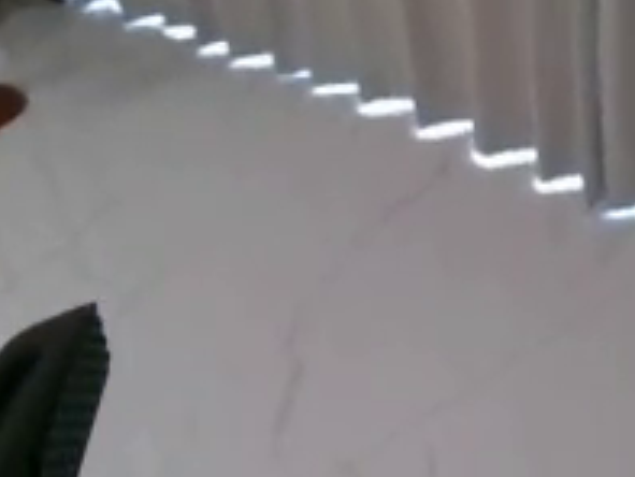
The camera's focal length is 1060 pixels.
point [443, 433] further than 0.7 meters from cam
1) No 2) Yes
2)

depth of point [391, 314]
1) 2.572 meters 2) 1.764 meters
2)

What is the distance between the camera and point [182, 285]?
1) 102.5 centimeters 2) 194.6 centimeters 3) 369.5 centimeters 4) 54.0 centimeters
2)

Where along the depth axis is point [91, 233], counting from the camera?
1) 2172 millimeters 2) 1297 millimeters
1)

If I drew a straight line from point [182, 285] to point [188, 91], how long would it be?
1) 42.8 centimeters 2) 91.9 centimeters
2)

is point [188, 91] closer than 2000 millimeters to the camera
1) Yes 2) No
2)

